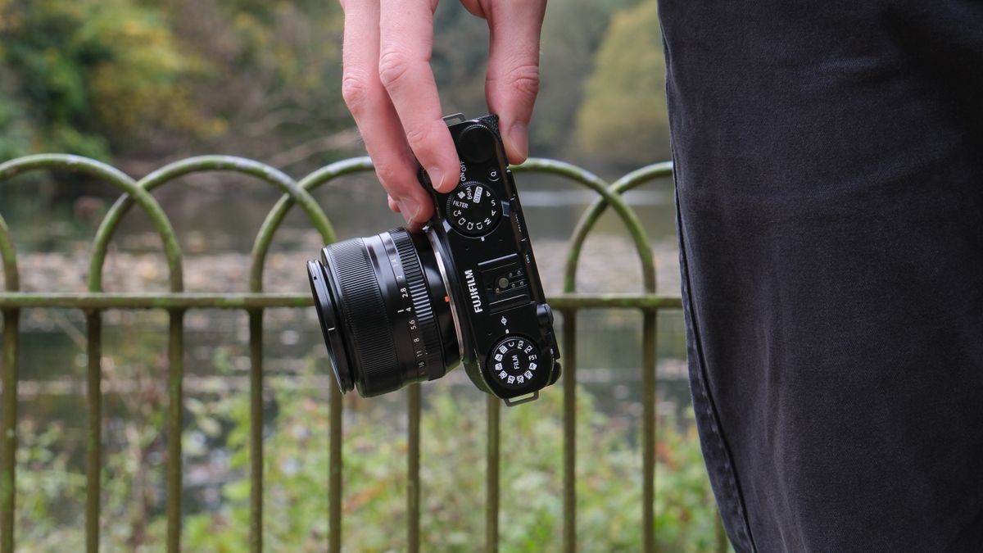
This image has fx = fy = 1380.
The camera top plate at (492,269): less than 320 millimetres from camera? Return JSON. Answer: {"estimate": false}
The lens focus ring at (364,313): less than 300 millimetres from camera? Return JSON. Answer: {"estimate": false}
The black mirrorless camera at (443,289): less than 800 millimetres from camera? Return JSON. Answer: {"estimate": true}
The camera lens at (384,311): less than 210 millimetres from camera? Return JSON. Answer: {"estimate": false}
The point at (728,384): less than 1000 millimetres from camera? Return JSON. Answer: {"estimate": true}
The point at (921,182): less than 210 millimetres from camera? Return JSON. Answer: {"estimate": false}
